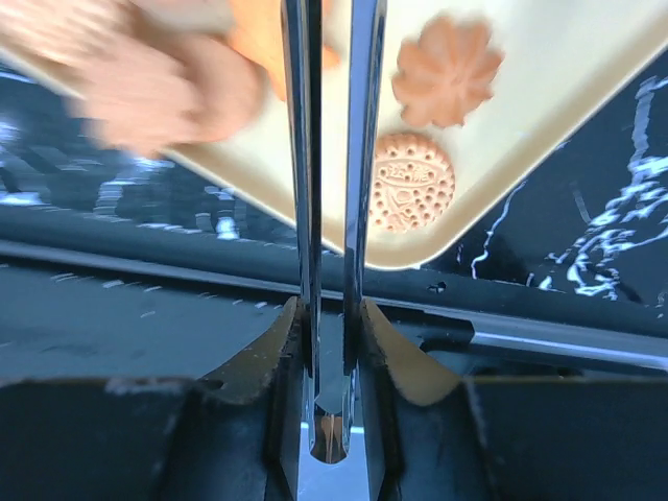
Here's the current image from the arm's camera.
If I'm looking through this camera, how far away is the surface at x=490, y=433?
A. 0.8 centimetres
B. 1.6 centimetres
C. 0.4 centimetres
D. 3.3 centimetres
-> D
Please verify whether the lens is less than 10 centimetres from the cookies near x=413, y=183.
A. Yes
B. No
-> B
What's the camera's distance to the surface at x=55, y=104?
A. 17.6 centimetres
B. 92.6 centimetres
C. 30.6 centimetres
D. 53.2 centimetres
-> A
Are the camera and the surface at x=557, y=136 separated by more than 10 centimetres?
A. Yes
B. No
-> A
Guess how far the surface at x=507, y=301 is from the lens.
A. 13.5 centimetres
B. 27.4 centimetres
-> B
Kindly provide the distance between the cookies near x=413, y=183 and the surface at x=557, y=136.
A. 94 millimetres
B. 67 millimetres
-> B
